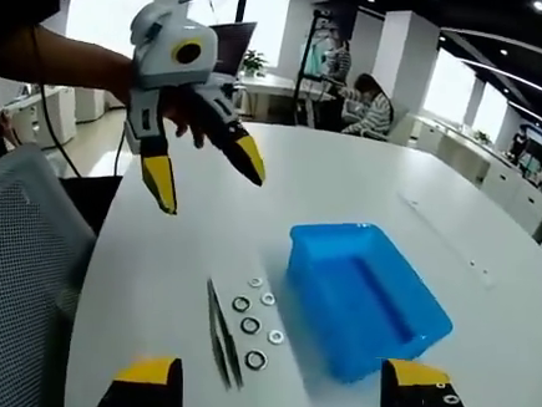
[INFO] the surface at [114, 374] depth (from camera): 0.156 meters
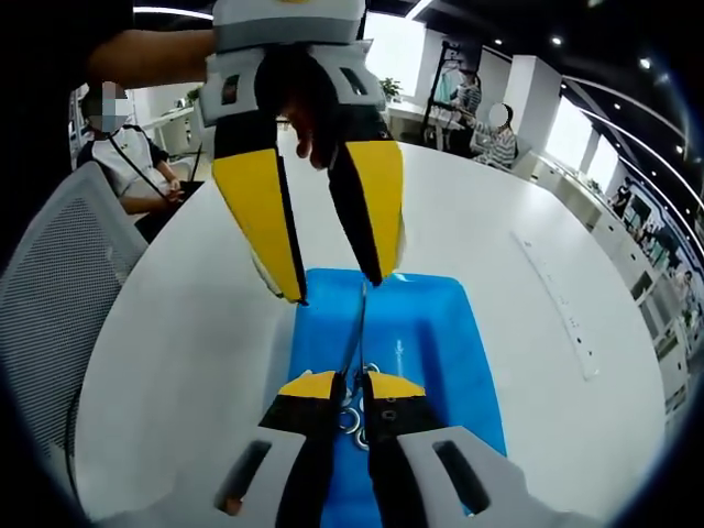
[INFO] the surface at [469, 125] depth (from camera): 1.681 meters
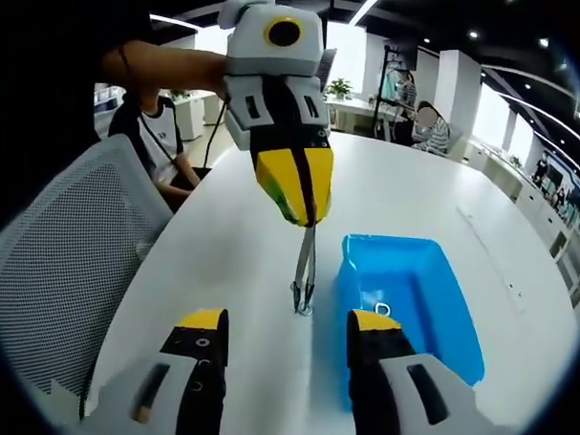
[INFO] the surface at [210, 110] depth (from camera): 3.408 meters
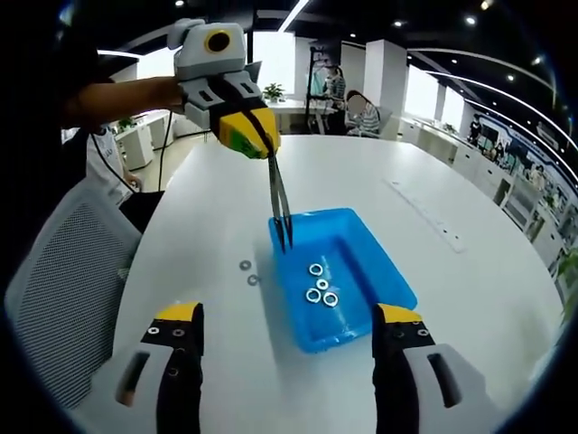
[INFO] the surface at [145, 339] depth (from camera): 0.077 meters
